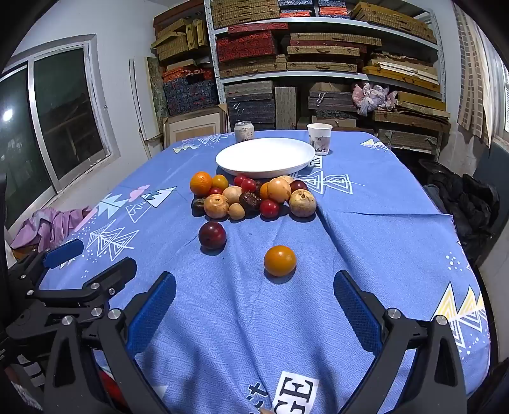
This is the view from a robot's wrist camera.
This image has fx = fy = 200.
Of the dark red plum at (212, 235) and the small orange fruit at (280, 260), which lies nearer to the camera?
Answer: the small orange fruit
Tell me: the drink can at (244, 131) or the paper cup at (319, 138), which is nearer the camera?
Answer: the paper cup
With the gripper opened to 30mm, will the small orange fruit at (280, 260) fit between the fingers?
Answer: no
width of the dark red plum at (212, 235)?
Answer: 42mm
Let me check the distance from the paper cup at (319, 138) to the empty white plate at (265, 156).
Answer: 161mm
